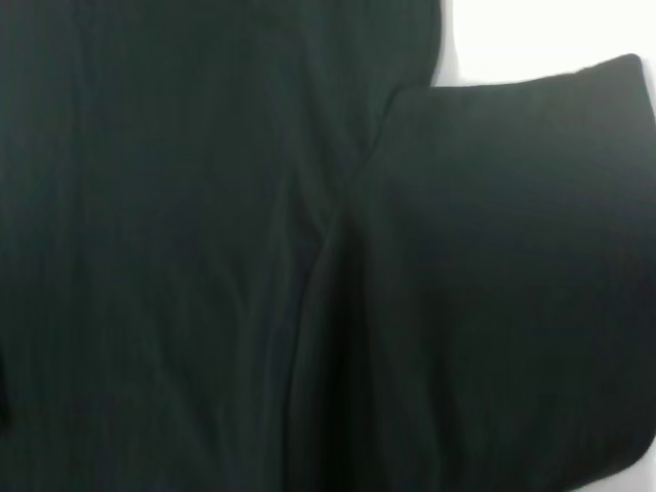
- nearer item, the spot at (30, 224) vs the spot at (358, 135): the spot at (358, 135)
- camera range to the spot at (103, 293): 336 mm
- farther object (the spot at (13, 98) | the spot at (247, 428)): the spot at (13, 98)
- d(the spot at (247, 428), the spot at (358, 135)): 136 mm
- spatial distance the spot at (13, 98) to the spot at (15, 260): 120 mm
- depth at the spot at (62, 56): 404 mm
- the spot at (62, 56)–the spot at (103, 293) distance: 170 mm
